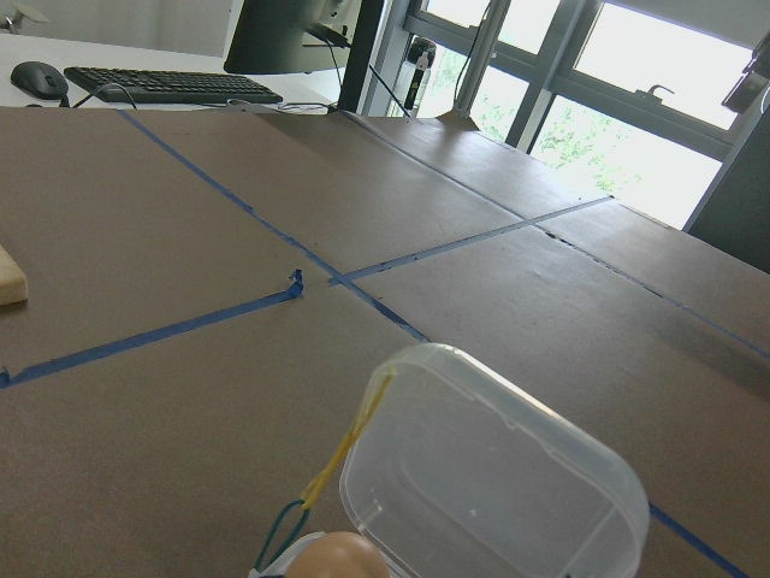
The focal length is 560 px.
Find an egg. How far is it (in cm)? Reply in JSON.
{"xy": [341, 554], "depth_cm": 20.5}
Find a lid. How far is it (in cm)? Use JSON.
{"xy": [466, 481], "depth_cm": 21.8}
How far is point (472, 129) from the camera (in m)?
1.26
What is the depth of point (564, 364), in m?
0.50
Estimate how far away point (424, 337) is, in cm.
46.8
